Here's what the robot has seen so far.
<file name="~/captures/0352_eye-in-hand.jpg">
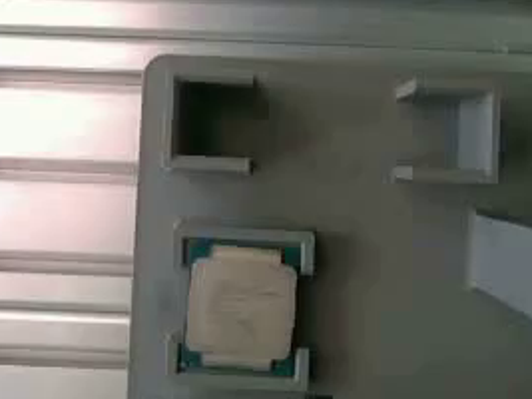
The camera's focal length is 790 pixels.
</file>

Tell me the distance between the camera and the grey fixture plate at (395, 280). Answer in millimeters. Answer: around 340 millimeters
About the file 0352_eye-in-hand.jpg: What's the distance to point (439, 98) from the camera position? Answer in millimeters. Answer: around 319 millimeters
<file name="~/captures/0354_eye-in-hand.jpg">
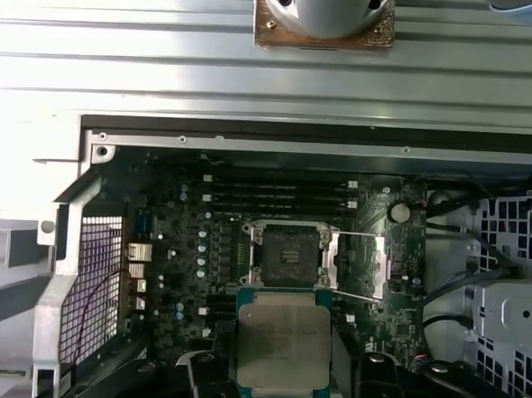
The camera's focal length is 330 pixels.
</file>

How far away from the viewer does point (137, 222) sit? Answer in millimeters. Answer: around 340 millimeters
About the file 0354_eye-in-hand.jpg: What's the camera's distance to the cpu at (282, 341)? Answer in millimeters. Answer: around 150 millimeters
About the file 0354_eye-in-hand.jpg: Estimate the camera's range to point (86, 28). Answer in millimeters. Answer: around 384 millimeters
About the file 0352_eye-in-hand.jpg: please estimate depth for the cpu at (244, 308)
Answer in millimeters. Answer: around 325 millimeters
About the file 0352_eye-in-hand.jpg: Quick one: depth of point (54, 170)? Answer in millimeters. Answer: around 343 millimeters
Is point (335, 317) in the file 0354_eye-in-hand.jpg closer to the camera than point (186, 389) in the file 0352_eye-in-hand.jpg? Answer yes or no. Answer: yes
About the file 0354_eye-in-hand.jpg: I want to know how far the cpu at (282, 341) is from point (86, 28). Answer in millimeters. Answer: around 414 millimeters
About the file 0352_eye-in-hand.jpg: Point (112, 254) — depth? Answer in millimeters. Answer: around 344 millimeters
